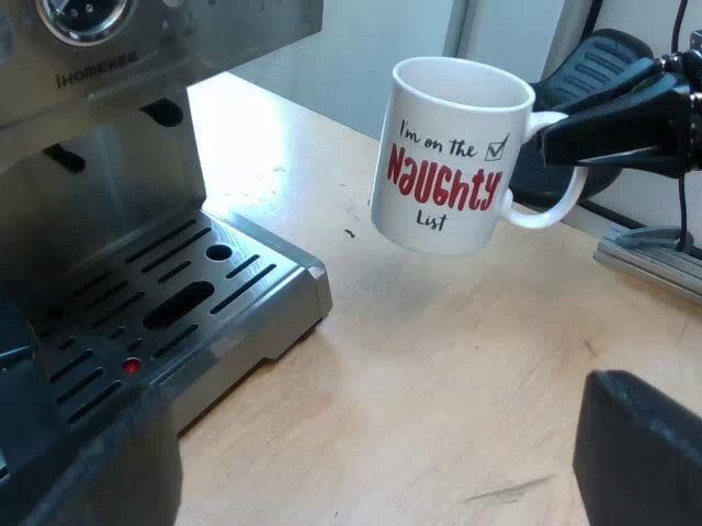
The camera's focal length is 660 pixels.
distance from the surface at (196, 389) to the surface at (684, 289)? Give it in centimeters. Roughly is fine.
It's about 43 cm.
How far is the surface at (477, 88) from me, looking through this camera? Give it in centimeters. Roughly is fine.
The surface at (477, 88) sits about 41 cm away.
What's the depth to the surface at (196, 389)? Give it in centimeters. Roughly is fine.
Around 41 cm.
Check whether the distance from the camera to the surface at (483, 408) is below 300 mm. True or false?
false
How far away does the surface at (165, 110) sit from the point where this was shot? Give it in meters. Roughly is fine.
About 0.38 m from the camera.
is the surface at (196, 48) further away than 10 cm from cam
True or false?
true
